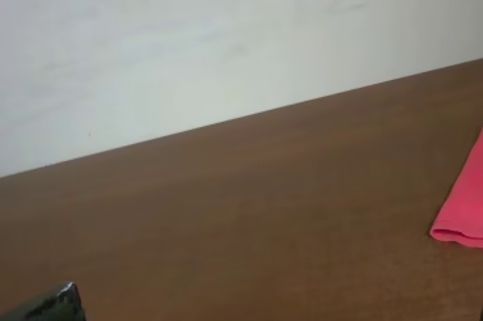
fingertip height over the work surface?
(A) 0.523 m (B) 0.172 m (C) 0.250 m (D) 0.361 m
B
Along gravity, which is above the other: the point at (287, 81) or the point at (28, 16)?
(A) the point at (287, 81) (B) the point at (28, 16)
B
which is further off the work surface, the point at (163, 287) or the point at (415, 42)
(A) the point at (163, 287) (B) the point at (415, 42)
B
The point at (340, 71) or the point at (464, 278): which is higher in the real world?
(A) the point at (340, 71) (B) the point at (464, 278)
A
